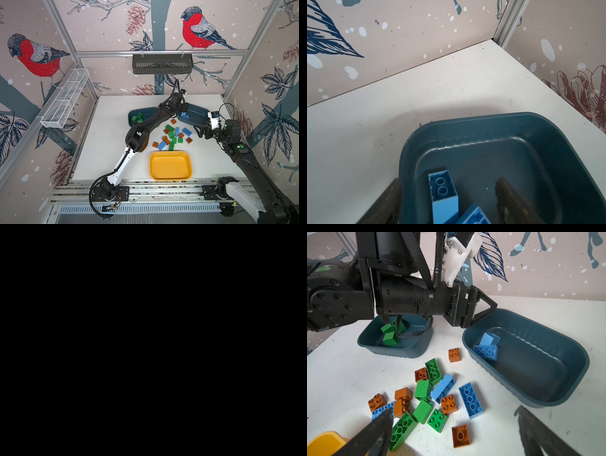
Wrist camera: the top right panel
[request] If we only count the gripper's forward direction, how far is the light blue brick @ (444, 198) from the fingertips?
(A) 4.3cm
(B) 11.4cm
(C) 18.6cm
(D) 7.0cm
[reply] A
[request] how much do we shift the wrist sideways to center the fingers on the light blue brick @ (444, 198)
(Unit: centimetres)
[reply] left: 0.4cm
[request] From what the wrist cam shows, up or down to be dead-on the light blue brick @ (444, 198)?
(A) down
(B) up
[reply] A
